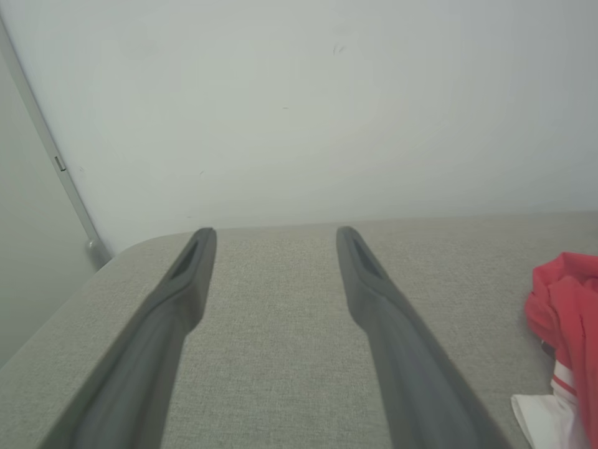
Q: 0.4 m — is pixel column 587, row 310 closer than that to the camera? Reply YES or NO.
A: YES
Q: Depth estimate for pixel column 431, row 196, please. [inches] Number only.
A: 26.3
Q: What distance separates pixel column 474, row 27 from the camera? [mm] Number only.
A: 510
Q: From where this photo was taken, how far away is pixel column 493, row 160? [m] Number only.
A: 0.616
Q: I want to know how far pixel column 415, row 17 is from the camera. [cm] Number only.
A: 51.3
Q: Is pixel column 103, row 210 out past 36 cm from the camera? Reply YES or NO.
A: YES
